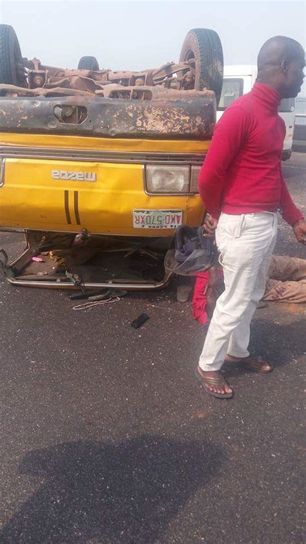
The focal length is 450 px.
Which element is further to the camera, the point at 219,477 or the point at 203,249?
the point at 203,249

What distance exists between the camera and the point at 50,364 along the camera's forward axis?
114 inches

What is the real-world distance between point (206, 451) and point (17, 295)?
2270 mm

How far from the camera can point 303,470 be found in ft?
6.97

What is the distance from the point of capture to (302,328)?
11.3 ft

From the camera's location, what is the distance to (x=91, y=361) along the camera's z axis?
2.94 metres

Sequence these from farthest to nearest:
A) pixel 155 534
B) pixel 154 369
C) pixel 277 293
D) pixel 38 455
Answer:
pixel 277 293, pixel 154 369, pixel 38 455, pixel 155 534

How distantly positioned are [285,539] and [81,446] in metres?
1.02

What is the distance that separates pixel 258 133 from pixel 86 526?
190 cm

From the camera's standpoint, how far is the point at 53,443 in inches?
88.9

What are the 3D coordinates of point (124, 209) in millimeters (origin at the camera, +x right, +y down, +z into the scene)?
(-200, -435, 3117)

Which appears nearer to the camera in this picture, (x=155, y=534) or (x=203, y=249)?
(x=155, y=534)

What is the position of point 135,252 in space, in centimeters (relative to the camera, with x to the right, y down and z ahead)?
(-18, -20, 460)

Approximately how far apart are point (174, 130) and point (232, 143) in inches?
37.3

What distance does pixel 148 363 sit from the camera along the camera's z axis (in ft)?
9.62

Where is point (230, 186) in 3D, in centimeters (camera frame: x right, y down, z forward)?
(40, -44, 231)

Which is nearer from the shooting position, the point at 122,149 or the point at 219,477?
the point at 219,477

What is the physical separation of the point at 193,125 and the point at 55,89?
3.47ft

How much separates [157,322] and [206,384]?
2.99 feet

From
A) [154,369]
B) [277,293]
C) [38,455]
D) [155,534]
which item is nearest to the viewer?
[155,534]

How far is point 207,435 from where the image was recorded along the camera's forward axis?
2.32 metres

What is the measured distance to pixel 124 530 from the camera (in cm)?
183

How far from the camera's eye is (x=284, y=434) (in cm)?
234
